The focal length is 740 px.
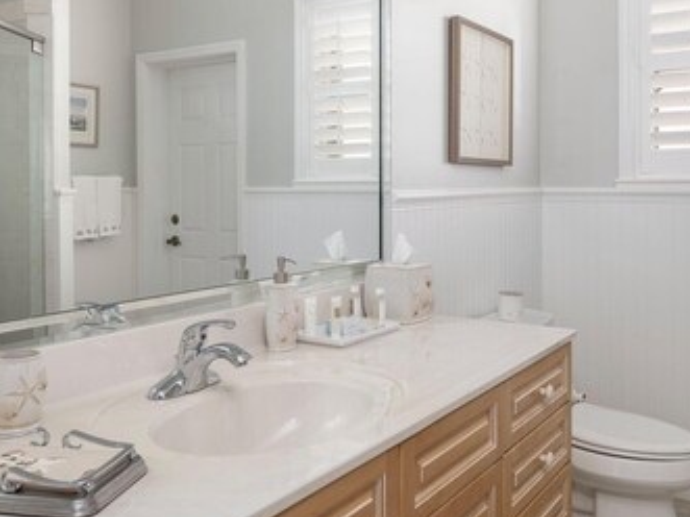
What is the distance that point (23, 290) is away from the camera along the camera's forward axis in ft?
4.38

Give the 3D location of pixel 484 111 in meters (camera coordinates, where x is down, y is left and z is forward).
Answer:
(-0.57, -0.54, 2.83)

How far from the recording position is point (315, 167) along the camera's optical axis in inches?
82.4

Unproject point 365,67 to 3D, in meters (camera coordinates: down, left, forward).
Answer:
(-0.58, -0.06, 2.22)

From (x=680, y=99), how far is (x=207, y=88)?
2182 mm

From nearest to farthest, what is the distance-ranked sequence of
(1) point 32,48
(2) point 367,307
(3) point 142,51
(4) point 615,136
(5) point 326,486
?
(5) point 326,486 → (1) point 32,48 → (3) point 142,51 → (2) point 367,307 → (4) point 615,136

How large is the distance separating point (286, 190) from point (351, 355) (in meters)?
0.53

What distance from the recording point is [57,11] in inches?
53.7

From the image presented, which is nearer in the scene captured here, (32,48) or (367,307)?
(32,48)

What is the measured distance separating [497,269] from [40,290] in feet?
6.63

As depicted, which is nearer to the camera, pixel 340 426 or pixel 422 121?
pixel 340 426

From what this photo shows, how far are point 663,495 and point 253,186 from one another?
5.53ft

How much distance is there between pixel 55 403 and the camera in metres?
1.33

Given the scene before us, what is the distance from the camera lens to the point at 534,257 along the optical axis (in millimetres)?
3382

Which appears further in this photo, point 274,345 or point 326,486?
point 274,345

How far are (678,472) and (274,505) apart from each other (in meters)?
1.92

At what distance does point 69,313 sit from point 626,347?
2.57 m

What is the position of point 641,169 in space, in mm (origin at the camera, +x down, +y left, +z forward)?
(-387, -1285, 3167)

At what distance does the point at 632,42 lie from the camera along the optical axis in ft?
10.2

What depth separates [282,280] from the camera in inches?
74.4

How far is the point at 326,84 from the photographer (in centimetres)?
212

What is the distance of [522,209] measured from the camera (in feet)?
10.6

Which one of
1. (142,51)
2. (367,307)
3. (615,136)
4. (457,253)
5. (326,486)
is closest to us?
(326,486)
